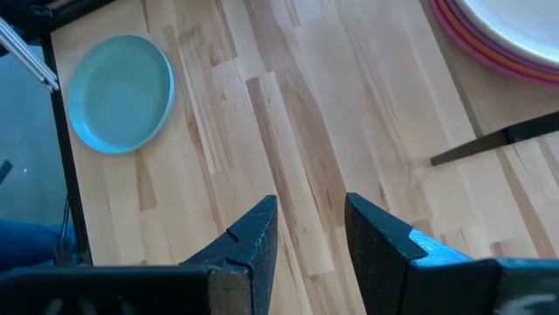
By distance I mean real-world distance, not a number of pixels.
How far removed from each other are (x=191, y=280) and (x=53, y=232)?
0.540 m

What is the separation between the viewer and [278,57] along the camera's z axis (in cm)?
40.1

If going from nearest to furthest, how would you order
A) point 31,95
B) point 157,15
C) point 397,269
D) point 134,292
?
1. point 134,292
2. point 397,269
3. point 157,15
4. point 31,95

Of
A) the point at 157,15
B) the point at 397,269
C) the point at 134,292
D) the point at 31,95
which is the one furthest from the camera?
the point at 31,95

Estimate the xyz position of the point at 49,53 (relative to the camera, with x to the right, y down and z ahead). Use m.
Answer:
(-0.415, -0.183, 0.493)

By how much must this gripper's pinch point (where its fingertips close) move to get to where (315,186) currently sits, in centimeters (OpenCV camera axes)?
(2.9, 1.9, 26.4)

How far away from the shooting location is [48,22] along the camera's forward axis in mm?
479

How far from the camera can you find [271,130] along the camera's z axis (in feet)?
1.290

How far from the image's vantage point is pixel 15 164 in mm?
1595

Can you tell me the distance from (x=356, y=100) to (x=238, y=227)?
1.077 ft

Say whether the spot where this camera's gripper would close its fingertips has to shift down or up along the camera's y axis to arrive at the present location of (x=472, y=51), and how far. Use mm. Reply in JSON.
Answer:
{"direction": "up", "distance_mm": 89}

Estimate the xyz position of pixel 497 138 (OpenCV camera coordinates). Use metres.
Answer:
(0.137, -0.013, 0.182)

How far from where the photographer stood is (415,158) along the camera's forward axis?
350 millimetres

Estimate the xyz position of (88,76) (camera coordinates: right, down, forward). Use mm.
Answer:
(-325, -135, 465)

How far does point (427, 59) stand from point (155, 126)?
15.36 inches

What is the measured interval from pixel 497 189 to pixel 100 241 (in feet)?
1.819

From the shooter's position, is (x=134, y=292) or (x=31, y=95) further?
(x=31, y=95)

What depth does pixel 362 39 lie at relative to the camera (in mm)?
377

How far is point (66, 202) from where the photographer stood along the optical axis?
0.453 m

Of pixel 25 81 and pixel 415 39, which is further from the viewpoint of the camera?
pixel 25 81

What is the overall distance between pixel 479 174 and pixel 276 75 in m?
0.284

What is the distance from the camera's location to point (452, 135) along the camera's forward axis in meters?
0.343

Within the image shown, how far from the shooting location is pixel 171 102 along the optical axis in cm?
42.6

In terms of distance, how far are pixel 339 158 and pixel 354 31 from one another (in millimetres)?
173

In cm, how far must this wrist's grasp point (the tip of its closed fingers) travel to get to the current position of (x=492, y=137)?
15.2

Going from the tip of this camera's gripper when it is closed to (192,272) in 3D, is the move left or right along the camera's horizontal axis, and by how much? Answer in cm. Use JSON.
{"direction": "left", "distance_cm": 2.2}

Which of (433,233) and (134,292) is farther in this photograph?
(433,233)
